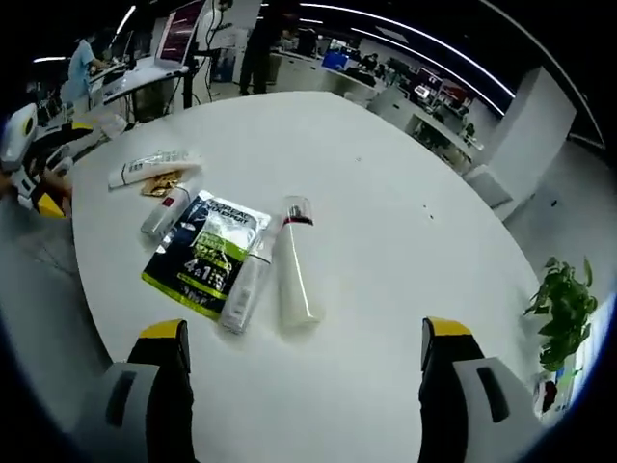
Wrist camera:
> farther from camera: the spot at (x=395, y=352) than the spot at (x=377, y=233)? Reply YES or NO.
NO.
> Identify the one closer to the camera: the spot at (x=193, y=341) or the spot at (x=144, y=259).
It looks like the spot at (x=193, y=341) is nearer.
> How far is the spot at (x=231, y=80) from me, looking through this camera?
It's 110.2 in away.
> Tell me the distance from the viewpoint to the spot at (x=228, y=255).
It's roughly 9.1 in from the lens.
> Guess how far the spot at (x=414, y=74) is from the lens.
About 131.3 in from the camera.
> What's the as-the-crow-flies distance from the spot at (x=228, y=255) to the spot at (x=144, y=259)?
Close to 4.6 in.
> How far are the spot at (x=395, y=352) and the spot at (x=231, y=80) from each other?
Approximately 164.6 in.
